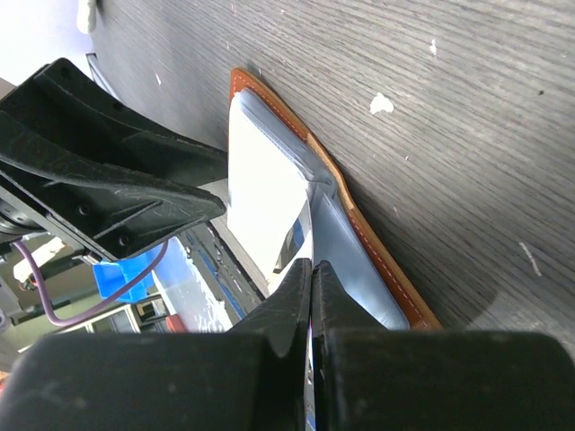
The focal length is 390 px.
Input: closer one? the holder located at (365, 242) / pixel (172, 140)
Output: holder located at (365, 242)
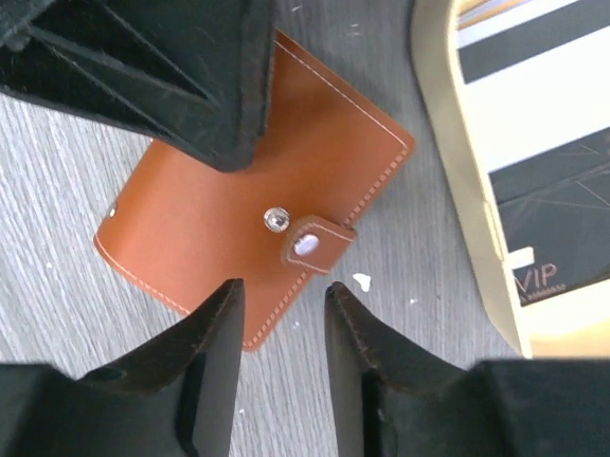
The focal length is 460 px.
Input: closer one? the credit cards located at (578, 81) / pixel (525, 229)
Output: credit cards located at (578, 81)
